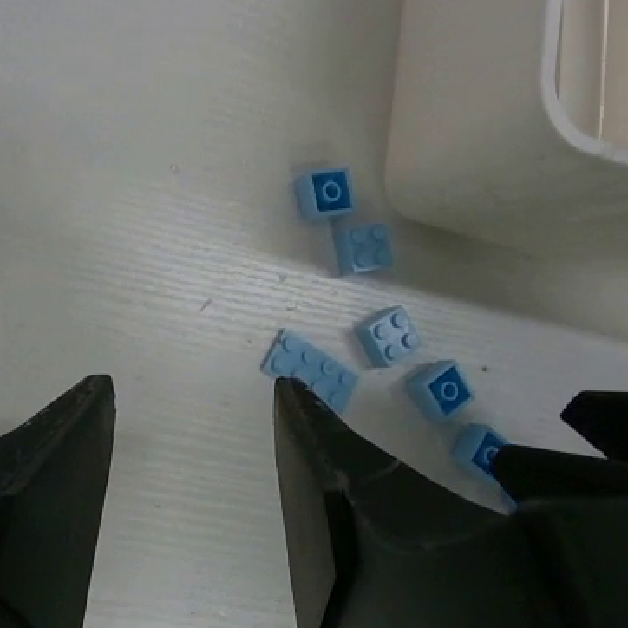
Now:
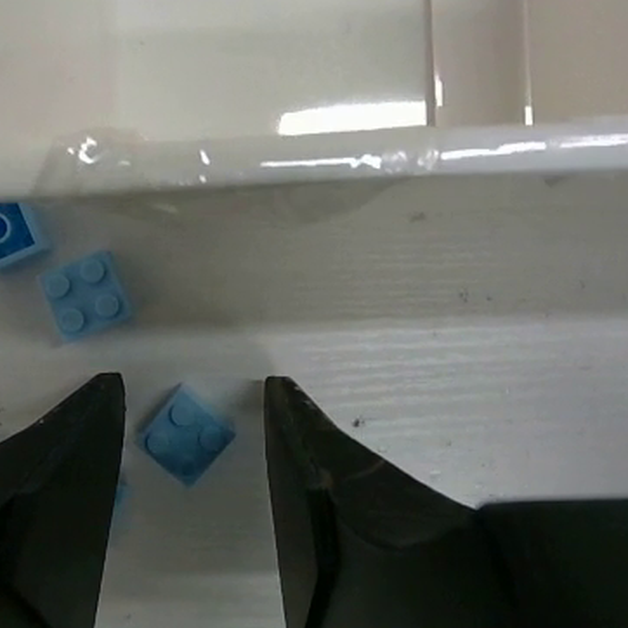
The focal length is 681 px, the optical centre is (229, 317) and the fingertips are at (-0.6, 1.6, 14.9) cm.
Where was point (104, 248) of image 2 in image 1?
[386, 224]
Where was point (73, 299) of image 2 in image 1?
[366, 247]
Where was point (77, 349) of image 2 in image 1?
[346, 282]
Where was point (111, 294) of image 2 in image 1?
[386, 251]
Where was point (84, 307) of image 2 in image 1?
[371, 254]
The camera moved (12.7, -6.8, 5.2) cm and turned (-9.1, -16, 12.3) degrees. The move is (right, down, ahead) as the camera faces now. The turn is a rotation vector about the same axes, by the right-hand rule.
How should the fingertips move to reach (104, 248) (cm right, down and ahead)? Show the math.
Match in image 1: (386, 224)
Lens distortion: small
Corrected for the turn = (386, 224) rotated by (9.1, 16, -12.3) degrees = (576, 34)
Disparity in x = 576 - 104 = 472 px
Pixels from centre = 576 - 229 = 347 px
Depth = (focal length * move right - pixels from centre * move ahead) / disparity = (681 * 12.7 - 347 * 5.2) / 472 = (8648.7 - 1804.4) / 472 = 6844.3 / 472 = 14.5 cm
Right of the camera = (x - centre x) * depth / focal length = (104 - 229) * 14.5 / 681 = -2.7 cm
Down from the camera = (y - centre y) * depth / focal length = (248 - 317) * 14.5 / 681 = -1.5 cm
Offset = (right, down, depth) - fingertips = (-2.7, -1.5, 14.5) - (-0.6, 1.6, 14.9) = (-2.1, -3.1, -0.4) cm
Between the fingers? no
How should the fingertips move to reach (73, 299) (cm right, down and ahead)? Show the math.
Match in image 1: (366, 247)
Lens distortion: small
Corrected for the turn = (366, 247) rotated by (9.1, 16, -12.3) degrees = (555, 68)
Disparity in x = 555 - 73 = 482 px
Pixels from centre = 555 - 229 = 326 px
Depth = (focal length * move right - pixels from centre * move ahead) / disparity = (681 * 12.7 - 326 * 5.2) / 482 = (8648.7 - 1695.2) / 482 = 6953.5 / 482 = 14.4 cm
Right of the camera = (x - centre x) * depth / focal length = (73 - 229) * 14.4 / 681 = -3.3 cm
Down from the camera = (y - centre y) * depth / focal length = (299 - 317) * 14.4 / 681 = -0.4 cm
Offset = (right, down, depth) - fingertips = (-3.3, -0.4, 14.4) - (-0.6, 1.6, 14.9) = (-2.7, -2.0, -0.5) cm
Between the fingers? maybe
